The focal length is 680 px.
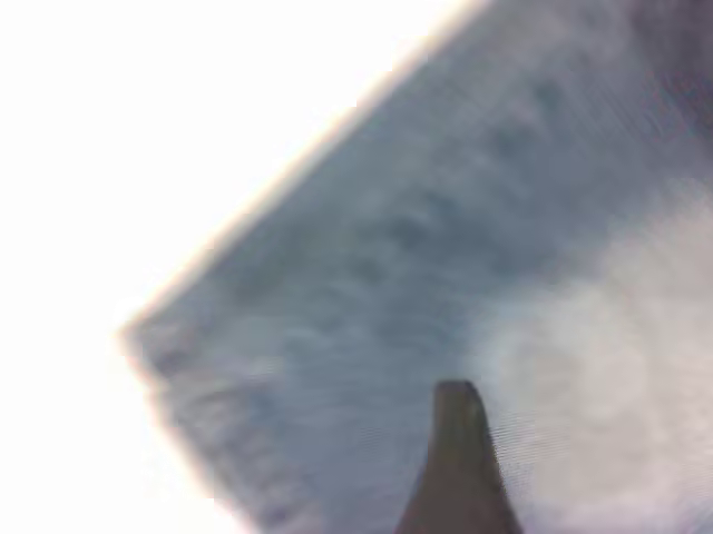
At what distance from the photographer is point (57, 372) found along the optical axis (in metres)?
0.307

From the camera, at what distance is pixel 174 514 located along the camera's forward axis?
299mm

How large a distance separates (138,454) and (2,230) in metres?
0.119

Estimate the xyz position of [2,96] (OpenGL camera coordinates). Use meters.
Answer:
(-0.165, 0.082, -0.315)

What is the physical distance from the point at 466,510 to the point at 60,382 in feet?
0.875

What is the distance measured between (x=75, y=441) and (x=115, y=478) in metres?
0.024

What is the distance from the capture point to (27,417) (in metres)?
0.304

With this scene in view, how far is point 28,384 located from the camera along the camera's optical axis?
0.306 meters

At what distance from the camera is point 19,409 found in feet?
0.999

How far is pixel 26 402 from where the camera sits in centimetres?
30.5

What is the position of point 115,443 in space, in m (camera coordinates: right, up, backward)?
(-0.110, -0.074, -0.304)

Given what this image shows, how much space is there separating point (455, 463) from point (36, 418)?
0.263m

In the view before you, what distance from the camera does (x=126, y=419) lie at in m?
0.305

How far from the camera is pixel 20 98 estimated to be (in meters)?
0.315

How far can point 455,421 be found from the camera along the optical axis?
0.359 feet

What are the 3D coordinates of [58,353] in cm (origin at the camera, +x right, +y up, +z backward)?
(-13.7, -3.5, -30.8)
